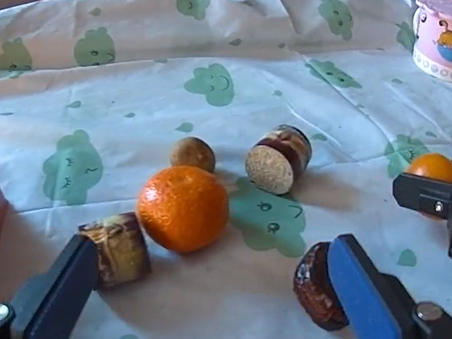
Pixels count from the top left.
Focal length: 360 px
From the camera's view, to catch the dark wrinkled fruit seen at [315, 292] before it topples sideways into the orange seen at [182, 208], put the support on its left or right side?
=> Left
Split the photo with one vertical cut so the dark wrinkled fruit seen at [315, 292] and the orange seen at [182, 208] land in different parts: is the orange seen at [182, 208] in the left or right part?
=> Left
